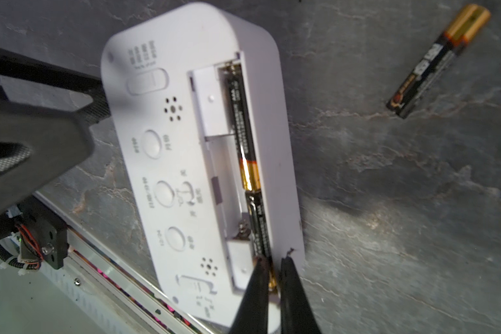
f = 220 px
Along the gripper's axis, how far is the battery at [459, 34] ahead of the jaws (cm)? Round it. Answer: Close to 3 centimeters.
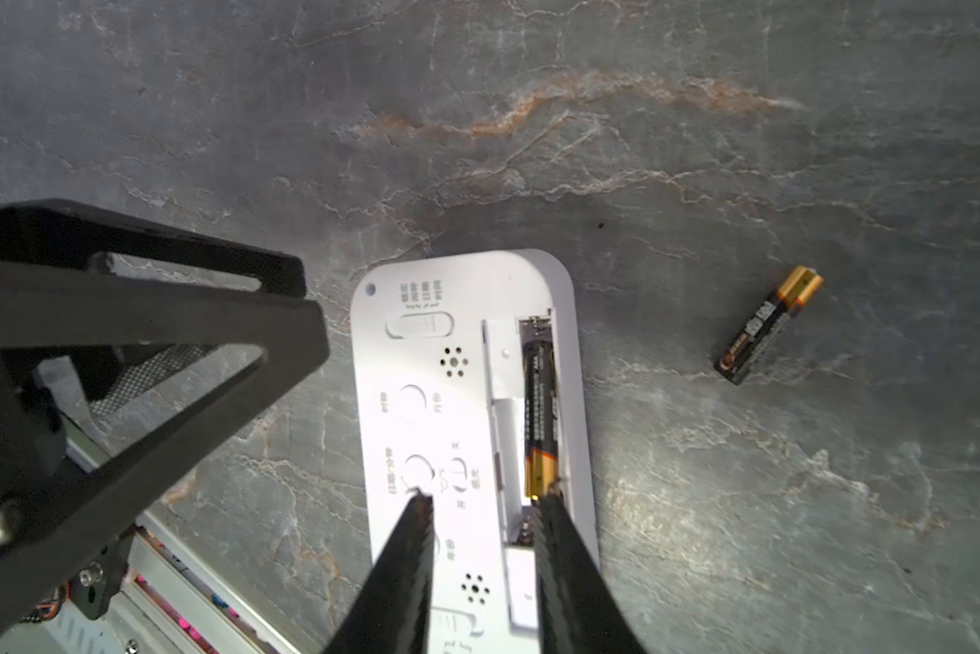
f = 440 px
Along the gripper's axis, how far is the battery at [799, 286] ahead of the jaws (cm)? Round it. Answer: Close to 7 centimeters.
